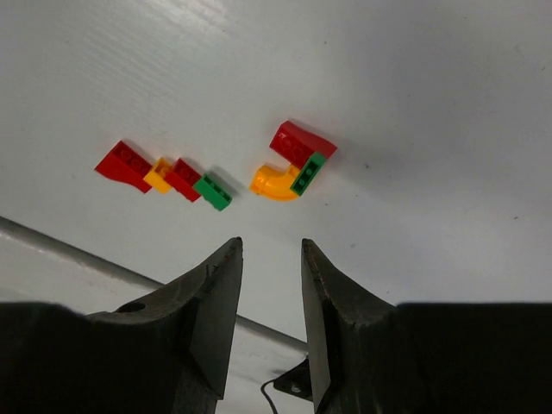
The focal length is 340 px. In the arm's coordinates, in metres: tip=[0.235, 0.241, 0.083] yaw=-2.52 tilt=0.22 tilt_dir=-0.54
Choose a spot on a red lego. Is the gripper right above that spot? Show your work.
Red lego: pixel (122, 166)
Spot straight below the gripper: (284, 170)
Gap right in the image ≈ -0.098 m
Gap up in the image ≈ -0.001 m
Image right, in the arm's axes = (cos(yaw), sin(yaw)) = (cos(-2.52), sin(-2.52)) = (-0.813, -0.582)
Image up, in the arm's axes = (-sin(yaw), cos(yaw)) = (0.582, -0.813)
Move = gap right × image right + gap up × image up = -0.098 × (-0.813, -0.582) + (-0.001) × (0.582, -0.813) = (0.079, 0.058) m
Goal = tip + move = (0.235, 0.241) + (0.079, 0.058) = (0.314, 0.299) m
Length of the move = √(0.079² + 0.058²) = 0.098 m
Lined up (within 0.02 m)? 0.098 ≥ 0.02, so no
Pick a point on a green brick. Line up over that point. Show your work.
Green brick: pixel (205, 185)
Spot straight below the gripper: (284, 170)
Gap right in the image ≈ -0.048 m
Gap up in the image ≈ -0.012 m
Image right, in the arm's axes = (cos(yaw), sin(yaw)) = (cos(-2.52), sin(-2.52)) = (-0.813, -0.582)
Image up, in the arm's axes = (-sin(yaw), cos(yaw)) = (0.582, -0.813)
Move = gap right × image right + gap up × image up = -0.048 × (-0.813, -0.582) + (-0.012) × (0.582, -0.813) = (0.032, 0.038) m
Goal = tip + move = (0.235, 0.241) + (0.032, 0.038) = (0.267, 0.279) m
Length of the move = √(0.032² + 0.038²) = 0.050 m
Lined up to begin with (within 0.02 m)? 0.050 ≥ 0.02, so no
